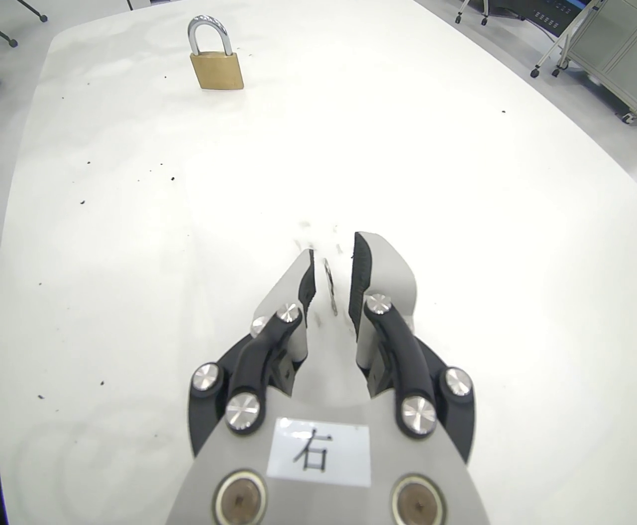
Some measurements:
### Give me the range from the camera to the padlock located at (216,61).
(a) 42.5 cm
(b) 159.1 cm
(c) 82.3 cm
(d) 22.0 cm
(d) 22.0 cm

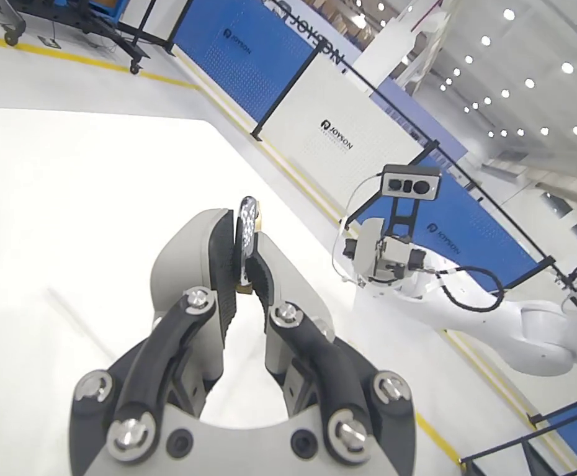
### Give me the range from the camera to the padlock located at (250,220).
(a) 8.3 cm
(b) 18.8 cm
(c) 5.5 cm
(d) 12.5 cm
(d) 12.5 cm

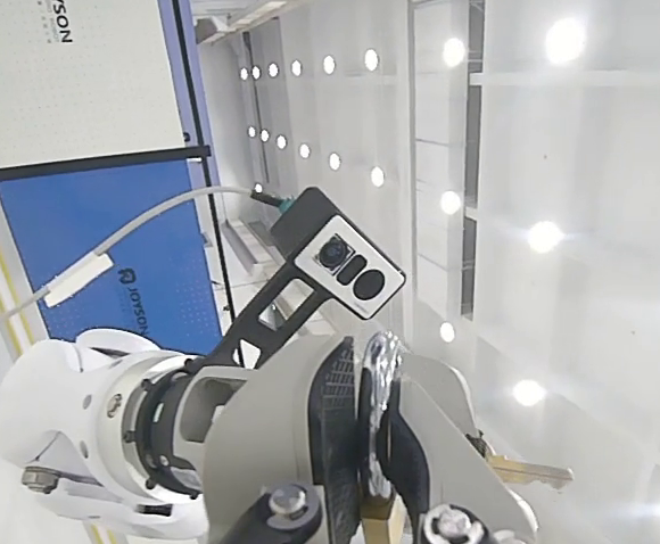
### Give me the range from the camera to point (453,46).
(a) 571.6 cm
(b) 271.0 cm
(a) 571.6 cm

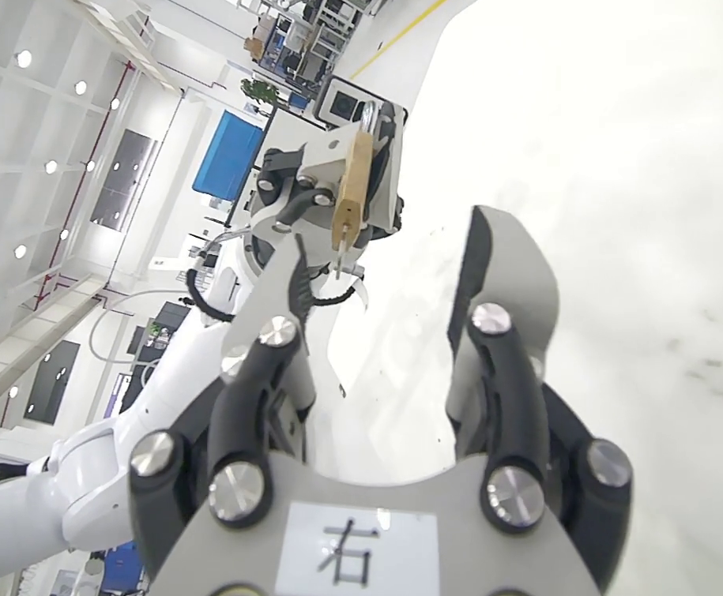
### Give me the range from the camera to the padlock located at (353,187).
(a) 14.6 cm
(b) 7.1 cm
(a) 14.6 cm

